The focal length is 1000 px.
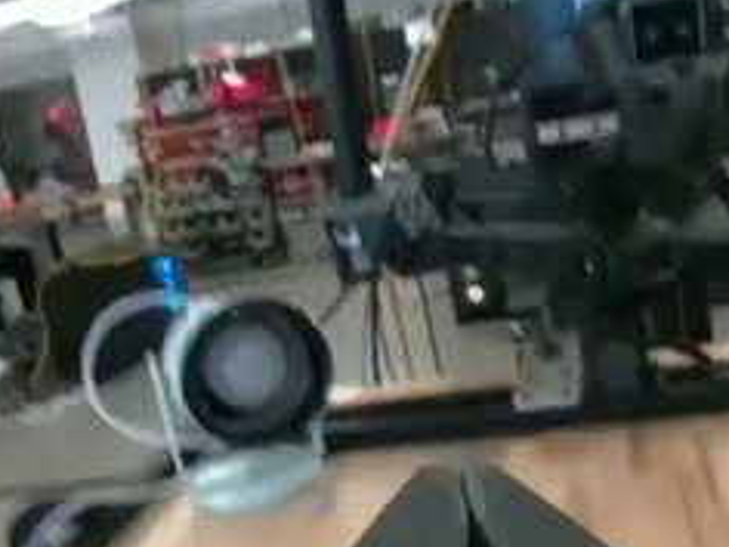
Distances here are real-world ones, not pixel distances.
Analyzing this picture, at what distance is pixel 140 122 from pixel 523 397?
16.005 ft

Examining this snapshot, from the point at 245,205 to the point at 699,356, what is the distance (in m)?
4.756

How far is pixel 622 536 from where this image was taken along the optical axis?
0.573 m

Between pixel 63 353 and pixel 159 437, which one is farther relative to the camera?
pixel 63 353

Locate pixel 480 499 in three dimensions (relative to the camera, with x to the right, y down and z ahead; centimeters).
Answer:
(1.1, 2.2, 9.5)

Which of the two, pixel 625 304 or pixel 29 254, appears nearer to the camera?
pixel 625 304

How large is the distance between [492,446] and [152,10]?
5130 millimetres

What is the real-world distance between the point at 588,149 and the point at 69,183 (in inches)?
201.73

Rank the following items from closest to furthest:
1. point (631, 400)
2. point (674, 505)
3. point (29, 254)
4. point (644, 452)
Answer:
point (674, 505) < point (644, 452) < point (631, 400) < point (29, 254)

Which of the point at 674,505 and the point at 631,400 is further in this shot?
the point at 631,400

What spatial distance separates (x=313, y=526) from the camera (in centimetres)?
66.6

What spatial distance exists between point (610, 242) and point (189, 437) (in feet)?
1.110

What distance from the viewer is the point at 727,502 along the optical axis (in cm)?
59.4

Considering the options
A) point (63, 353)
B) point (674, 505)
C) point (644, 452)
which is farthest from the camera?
point (63, 353)

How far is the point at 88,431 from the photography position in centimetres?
411.5

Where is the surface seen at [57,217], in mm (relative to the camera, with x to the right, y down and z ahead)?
(-1558, -276, 5095)

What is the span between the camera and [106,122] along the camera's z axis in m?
5.503

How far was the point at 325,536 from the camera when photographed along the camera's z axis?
0.647 metres

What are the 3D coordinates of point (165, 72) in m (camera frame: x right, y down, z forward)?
(-1.068, -1.068, 5.426)

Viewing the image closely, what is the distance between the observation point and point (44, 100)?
17.896 ft

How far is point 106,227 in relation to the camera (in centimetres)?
540.5

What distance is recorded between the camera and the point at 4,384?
4.459m

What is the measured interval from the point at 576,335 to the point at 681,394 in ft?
0.341
